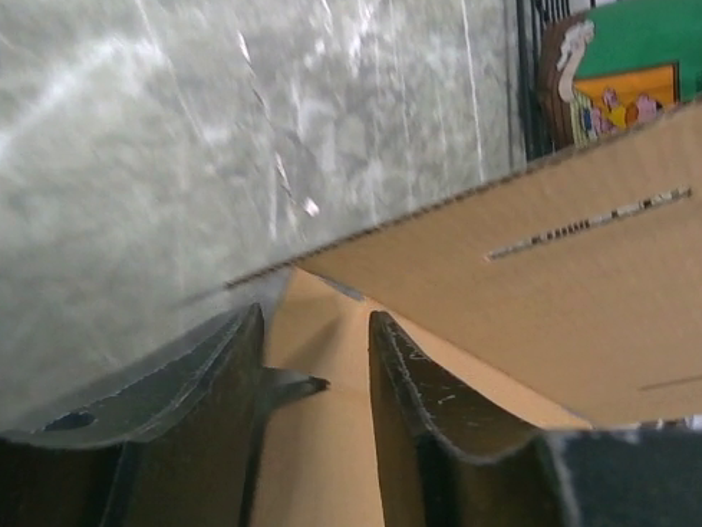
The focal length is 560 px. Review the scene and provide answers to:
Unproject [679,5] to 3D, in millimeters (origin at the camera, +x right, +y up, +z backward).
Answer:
(185, 145, -315)

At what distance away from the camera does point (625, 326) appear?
0.206 meters

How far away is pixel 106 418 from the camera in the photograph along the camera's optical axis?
0.247 ft

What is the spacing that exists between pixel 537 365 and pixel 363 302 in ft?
0.334

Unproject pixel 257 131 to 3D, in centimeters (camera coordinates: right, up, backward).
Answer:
(-3.0, 4.2, -17.8)

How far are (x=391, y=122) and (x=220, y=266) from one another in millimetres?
118

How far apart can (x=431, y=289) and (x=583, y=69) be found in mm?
233

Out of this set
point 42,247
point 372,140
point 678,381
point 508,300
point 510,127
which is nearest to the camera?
point 42,247

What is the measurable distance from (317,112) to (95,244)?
4.00 inches

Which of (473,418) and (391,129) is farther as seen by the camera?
(391,129)

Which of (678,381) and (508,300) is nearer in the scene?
(508,300)

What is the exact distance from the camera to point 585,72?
0.335 metres

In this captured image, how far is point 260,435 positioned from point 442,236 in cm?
7.6

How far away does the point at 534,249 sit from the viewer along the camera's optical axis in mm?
153

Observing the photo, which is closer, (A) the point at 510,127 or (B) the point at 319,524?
(B) the point at 319,524

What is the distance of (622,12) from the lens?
34.3cm

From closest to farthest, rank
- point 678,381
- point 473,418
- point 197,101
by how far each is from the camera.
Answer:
point 473,418
point 197,101
point 678,381

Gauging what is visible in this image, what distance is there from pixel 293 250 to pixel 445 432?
118mm

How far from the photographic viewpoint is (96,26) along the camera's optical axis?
0.455ft

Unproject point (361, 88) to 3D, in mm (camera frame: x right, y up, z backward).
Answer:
(4, 72, -229)

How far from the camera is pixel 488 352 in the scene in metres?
0.230

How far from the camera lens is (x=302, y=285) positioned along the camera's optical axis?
0.570 feet

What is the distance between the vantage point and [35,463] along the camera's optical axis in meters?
0.043
